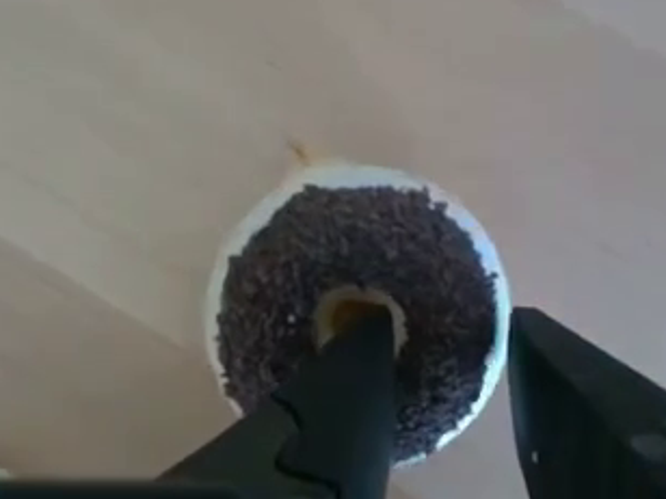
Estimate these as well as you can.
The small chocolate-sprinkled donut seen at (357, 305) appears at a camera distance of 107 mm.
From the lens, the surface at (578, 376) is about 79 mm away.
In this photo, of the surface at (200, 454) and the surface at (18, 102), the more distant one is the surface at (18, 102).
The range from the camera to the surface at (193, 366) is 130 mm.
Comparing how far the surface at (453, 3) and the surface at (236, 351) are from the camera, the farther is the surface at (453, 3).
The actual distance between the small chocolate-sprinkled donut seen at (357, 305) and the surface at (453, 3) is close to 66 mm.
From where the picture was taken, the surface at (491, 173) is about 131 mm away.
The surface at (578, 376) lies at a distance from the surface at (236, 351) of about 53 mm.
